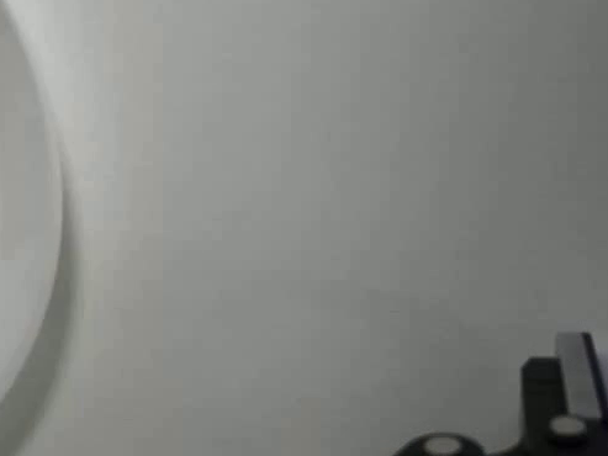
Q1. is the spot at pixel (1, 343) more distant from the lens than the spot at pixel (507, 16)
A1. Yes.

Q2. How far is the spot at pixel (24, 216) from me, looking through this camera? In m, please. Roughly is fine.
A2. I'd say 0.23 metres.

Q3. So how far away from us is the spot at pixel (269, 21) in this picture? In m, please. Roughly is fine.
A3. Maybe 0.22 metres.

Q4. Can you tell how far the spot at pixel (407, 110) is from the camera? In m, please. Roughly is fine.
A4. The depth is 0.21 metres.

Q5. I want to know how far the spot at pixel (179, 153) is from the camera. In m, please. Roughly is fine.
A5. Roughly 0.23 metres.

